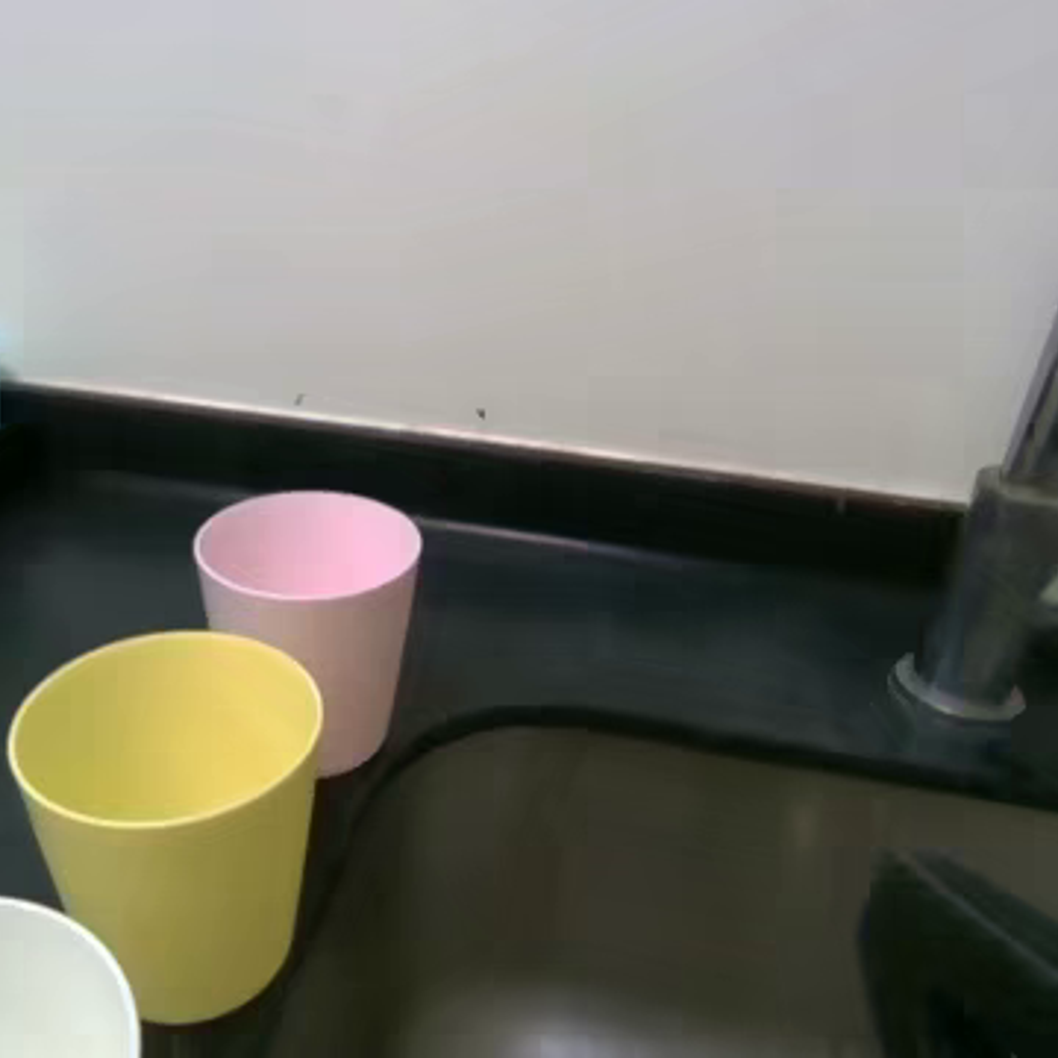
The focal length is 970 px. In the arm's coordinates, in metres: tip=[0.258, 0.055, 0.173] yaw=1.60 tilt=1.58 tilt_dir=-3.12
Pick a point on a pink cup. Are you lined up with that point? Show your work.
Pink cup: pixel (307, 612)
Where the gripper would land, going straight down: below the image
Gap right in the image ≈ -0.031 m
Gap up in the image ≈ 0.184 m
Image right, in the arm's axes = (cos(yaw), sin(yaw)) = (cos(1.60), sin(1.60)) = (-0.029, 1.000)
Image up, in the arm's axes = (-sin(yaw), cos(yaw)) = (-1.000, -0.029)
Move = gap right × image right + gap up × image up = -0.031 × (-0.029, 1.000) + 0.184 × (-1.000, -0.029) = (-0.183, -0.036) m
Goal = tip + move = (0.258, 0.055) + (-0.183, -0.036) = (0.075, 0.019) m
Length of the move = √((-0.183)² + (-0.036)²) = 0.187 m
Lined up (within 0.02 m)? 0.187 ≥ 0.02, so no
